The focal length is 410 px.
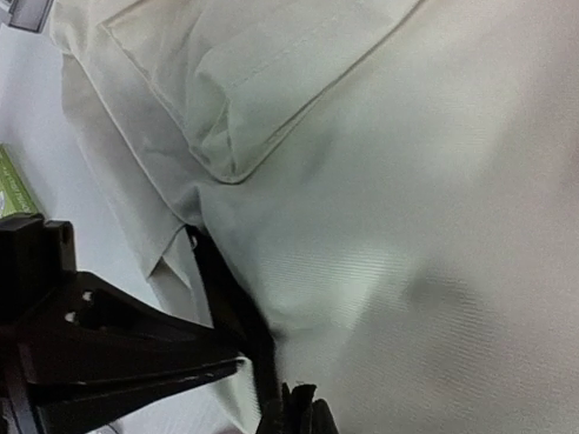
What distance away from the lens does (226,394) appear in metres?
0.166

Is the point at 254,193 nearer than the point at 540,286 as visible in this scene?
No

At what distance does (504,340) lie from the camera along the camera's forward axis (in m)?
0.123

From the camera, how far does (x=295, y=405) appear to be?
86mm

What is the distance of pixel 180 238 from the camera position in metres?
0.182

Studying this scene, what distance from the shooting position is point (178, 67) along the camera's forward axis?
184 mm

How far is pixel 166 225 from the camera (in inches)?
7.36

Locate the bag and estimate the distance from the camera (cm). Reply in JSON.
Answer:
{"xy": [454, 162], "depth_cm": 13.3}

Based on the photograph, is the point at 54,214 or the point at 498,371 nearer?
the point at 498,371

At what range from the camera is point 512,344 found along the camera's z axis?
121 millimetres

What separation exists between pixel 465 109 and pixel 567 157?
4.0 cm

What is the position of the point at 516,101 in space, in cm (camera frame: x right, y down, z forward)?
(7.7, -3.9, 11.9)

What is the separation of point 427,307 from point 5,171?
0.427 meters

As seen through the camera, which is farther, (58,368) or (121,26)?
(121,26)

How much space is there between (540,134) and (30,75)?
460mm

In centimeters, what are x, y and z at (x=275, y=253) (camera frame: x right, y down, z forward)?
(-0.5, 1.5, 16.1)

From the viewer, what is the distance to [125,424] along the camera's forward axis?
10.64 inches

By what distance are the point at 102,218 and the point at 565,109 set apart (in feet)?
0.920
